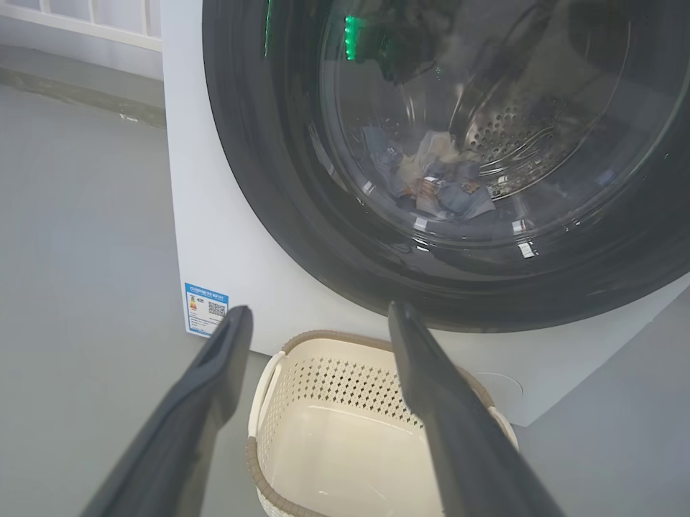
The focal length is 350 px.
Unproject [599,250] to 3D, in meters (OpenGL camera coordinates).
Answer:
(0.235, 0.008, -0.324)

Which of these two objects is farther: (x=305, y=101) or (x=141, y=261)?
(x=141, y=261)

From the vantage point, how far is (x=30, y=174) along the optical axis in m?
0.692

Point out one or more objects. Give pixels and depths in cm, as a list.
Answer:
- blue energy label (206, 309): 49.6 cm
- plain grey floor (15, 252): 57.9 cm
- white washing machine (215, 237): 41.2 cm

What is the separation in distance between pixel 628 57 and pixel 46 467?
0.697m

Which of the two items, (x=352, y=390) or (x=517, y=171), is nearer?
(x=517, y=171)

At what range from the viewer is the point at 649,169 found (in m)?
0.285

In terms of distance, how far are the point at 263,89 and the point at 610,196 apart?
0.319 meters

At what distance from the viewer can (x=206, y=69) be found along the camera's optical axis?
27.7cm

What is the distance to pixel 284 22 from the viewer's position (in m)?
0.266

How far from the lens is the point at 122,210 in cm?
69.6

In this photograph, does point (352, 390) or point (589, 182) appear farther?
point (352, 390)

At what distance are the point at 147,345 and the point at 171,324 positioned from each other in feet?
0.155

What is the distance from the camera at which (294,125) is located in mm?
312

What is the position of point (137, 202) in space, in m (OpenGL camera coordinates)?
(-0.439, 0.120, -0.718)

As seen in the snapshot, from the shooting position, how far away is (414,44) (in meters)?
0.301

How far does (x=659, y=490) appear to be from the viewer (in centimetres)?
52.2

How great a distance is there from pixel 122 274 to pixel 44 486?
0.340 metres
